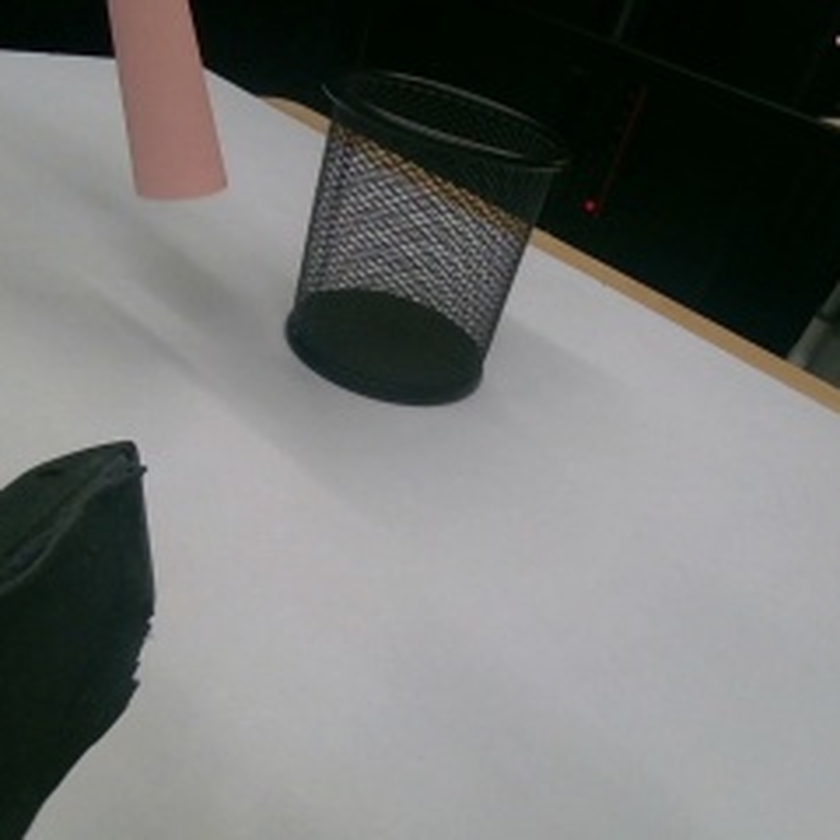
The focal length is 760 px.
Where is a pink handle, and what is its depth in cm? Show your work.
Pixel: (162, 71)
Edge pixels: (122, 103), (205, 90)
Size in the image = √((205 − 122)² + (103 − 90)²) = 84 px
True size ≈ 2.5 cm
Distance = focal length × true size / size in the image = 760 × 2.5 / 84 = 22.6 cm
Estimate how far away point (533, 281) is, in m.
0.44
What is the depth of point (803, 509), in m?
0.31
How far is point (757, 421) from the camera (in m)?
0.37
